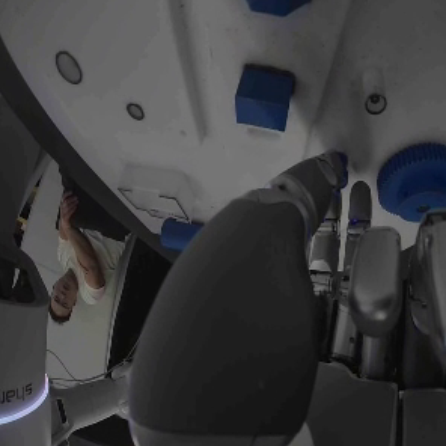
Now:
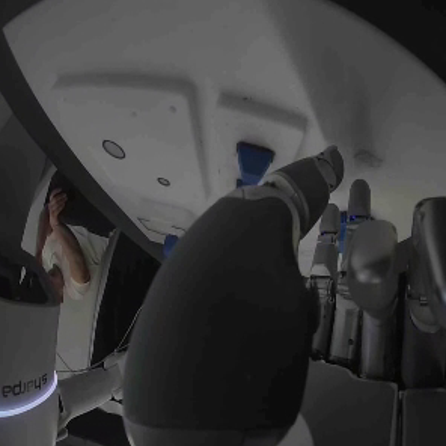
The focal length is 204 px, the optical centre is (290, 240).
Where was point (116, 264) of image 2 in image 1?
[132, 269]
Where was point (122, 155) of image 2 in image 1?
[79, 77]
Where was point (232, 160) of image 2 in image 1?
[236, 16]
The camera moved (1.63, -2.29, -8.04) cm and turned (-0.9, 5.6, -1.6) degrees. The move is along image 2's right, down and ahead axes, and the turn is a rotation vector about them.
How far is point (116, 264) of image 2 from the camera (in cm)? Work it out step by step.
Match in image 1: (132, 269)
Lens distortion: too large to triangulate
Depth ≈ 122.4 cm
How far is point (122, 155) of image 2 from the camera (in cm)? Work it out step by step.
Match in image 1: (79, 77)
Lens distortion: too large to triangulate
Depth ≈ 13.2 cm
